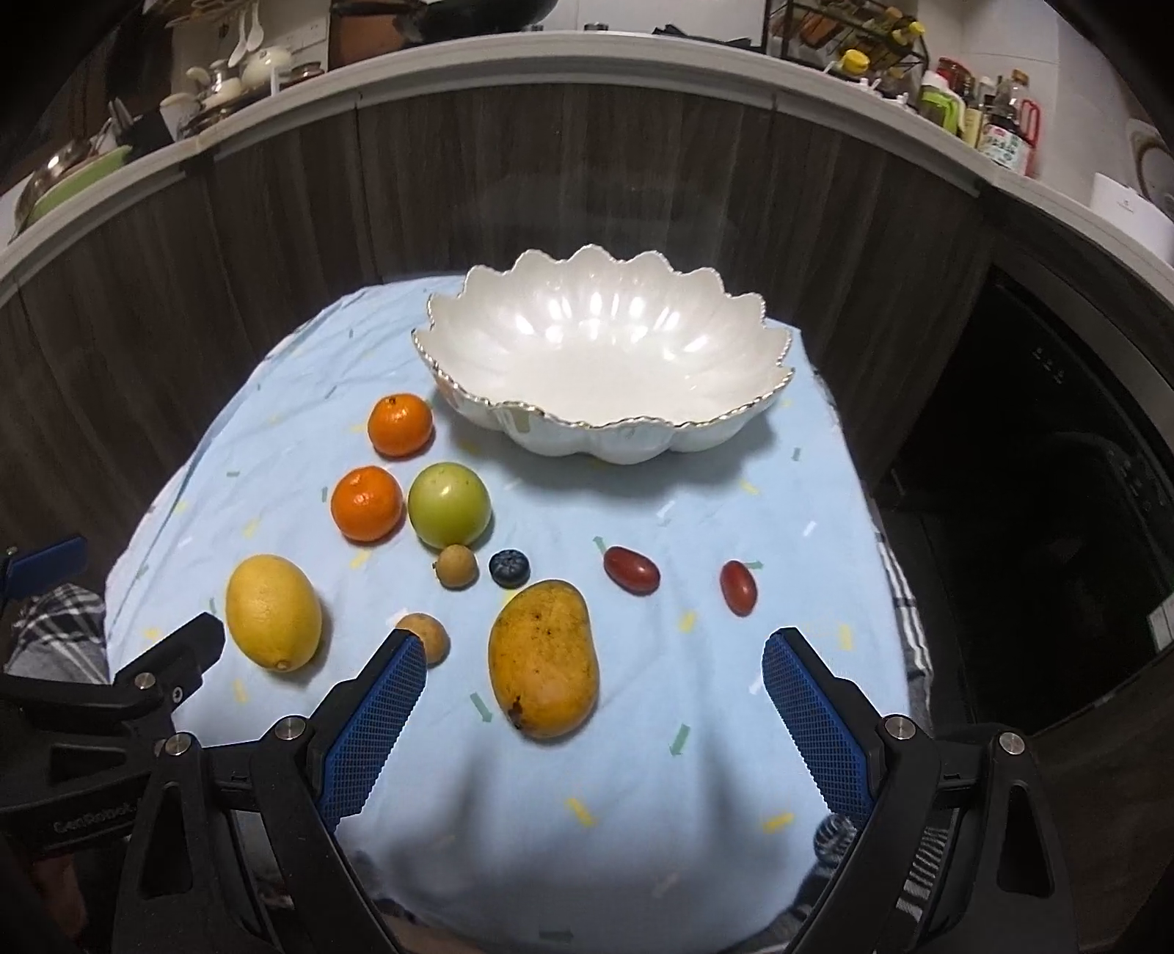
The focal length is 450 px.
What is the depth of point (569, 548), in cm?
26.1
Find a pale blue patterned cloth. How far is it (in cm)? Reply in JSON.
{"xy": [660, 777], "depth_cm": 17.6}
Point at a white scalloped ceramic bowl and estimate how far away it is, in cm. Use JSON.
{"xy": [752, 406], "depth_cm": 24.5}
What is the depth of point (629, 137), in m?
0.456
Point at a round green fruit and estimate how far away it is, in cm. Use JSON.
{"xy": [448, 505], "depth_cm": 23.4}
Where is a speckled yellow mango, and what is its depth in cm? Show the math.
Position in the image: (545, 656)
Edge pixels: (489, 671), (596, 651)
Size in pixels = √((596 − 489)² + (671 − 651)²) = 109 px
Real size ≈ 4.8 cm
Depth = focal length × real size ÷ size in pixels = 450 × 4.8 ÷ 109 = 19.8 cm
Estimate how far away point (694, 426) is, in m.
0.247
